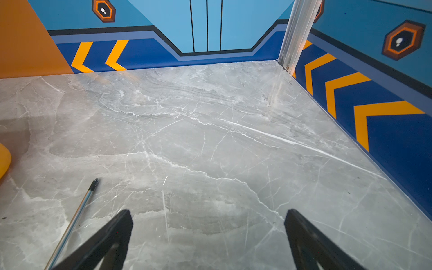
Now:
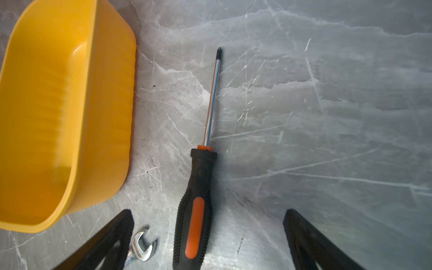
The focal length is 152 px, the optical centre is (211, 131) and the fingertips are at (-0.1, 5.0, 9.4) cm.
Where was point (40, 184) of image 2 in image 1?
out of view
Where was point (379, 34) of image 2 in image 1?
[205, 177]
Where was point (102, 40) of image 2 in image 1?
out of view
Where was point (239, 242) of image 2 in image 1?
out of view
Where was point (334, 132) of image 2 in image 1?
[174, 261]
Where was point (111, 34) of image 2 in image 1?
out of view
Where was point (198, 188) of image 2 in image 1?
out of view
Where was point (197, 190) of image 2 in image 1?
out of view
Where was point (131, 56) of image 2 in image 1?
out of view
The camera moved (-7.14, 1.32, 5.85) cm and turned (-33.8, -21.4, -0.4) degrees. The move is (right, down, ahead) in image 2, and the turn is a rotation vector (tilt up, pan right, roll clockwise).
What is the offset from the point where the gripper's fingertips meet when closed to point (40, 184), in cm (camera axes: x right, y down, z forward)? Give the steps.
Same point in image 1: out of view, so can't triangulate
Depth by eye ≈ 20.0 cm
Right of the camera ≈ -22.7 cm
Down from the camera ≈ 6.6 cm
From the fingertips = (right, down, depth) − fingertips = (-22.7, 6.6, 20.0) − (-0.1, 5.0, 9.4) = (-22.6, 1.6, 10.6) cm
Would the fingertips close on that exact spot? no
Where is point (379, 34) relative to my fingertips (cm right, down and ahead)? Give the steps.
Same point in image 1: (205, 177)
Lens distortion: small
Without the rotation = (205, 177) rotated by (33.8, 21.4, 0.4) degrees = (266, 84)
Parallax in x = 266 − 379 = -113 px
Pixels from centre = 266 − 211 = 55 px
Depth = (focal length × move right − pixels from centre × move ahead) ÷ parallax = (152 × (-7.14) − 55 × 5.85) ÷ (-113) = (-1085.28 − 321.75) ÷ (-113) = -1407.03 ÷ (-113) = 12.5 cm
Right of the camera ≈ 13.9 cm
Down from the camera ≈ -7.5 cm
From the fingertips = (right, down, depth) − fingertips = (13.9, -7.5, 12.5) − (-0.1, 5.0, 9.4) = (14.0, -12.5, 3.1) cm
Would the fingertips close on that exact spot? no
